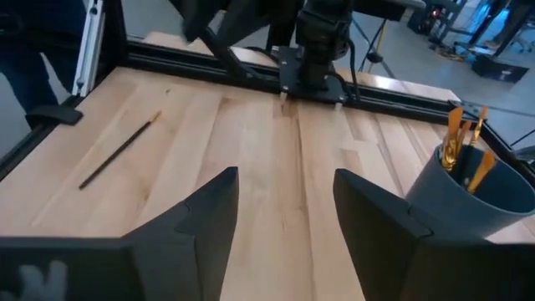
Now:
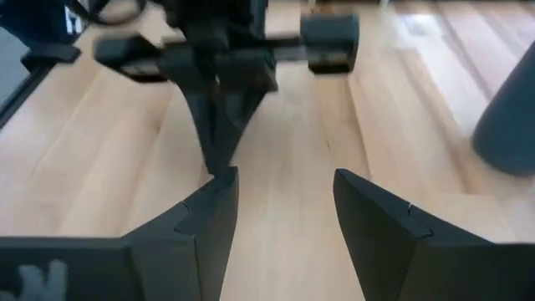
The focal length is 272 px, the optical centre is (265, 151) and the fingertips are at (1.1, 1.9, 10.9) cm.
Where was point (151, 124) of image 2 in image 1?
[141, 191]
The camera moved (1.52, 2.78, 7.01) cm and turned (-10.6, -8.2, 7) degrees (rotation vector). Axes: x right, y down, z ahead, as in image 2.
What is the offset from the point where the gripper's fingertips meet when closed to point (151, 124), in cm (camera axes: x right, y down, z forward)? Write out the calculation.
In image 1: (141, 191)
Lens distortion: small
Without the rotation = (141, 191) rotated by (10.6, 8.2, -7) degrees = (189, 151)
Parallax in x = 189 − 151 = 38 px
Pixels from centre = 189 − 265 = -76 px
Depth = (focal length × move right − pixels from centre × move ahead) ÷ parallax = (272 × 1.52 − (-76) × 7.01) ÷ 38 = (413.44 − (-532.76)) ÷ 38 = 946.2 ÷ 38 = 24.9 cm
Right of the camera = (x − centre x) × depth ÷ focal length = (151 − 265) × 24.9 ÷ 272 = -10.4 cm
Down from the camera = (y − centre y) × depth ÷ focal length = (124 − 151) × 24.9 ÷ 272 = -2.5 cm
From the fingertips = (right, down, depth) − fingertips = (-10.4, -2.5, 24.9) − (1.1, 1.9, 10.9) = (-11.5, -4.4, 14.0) cm
Between the fingers? no
